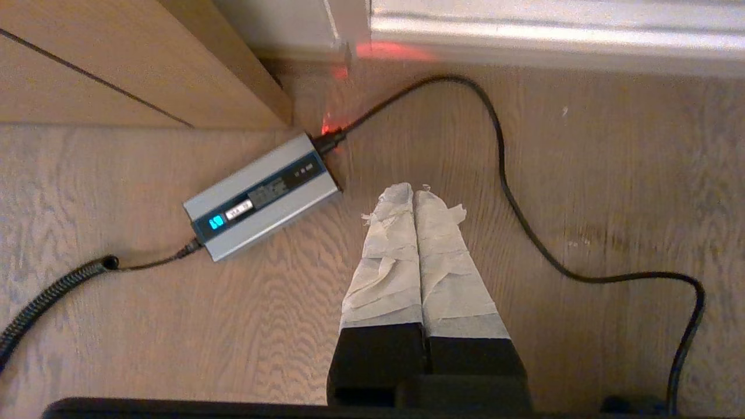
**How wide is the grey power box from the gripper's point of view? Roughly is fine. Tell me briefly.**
Around 109 millimeters, I'd say.

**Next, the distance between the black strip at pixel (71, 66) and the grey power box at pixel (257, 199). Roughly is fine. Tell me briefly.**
Straight line: 272 millimeters.

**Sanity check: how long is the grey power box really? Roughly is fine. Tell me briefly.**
Best guess, 225 millimeters.

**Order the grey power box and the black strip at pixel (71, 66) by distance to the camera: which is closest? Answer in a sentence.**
The black strip is the nearer one.

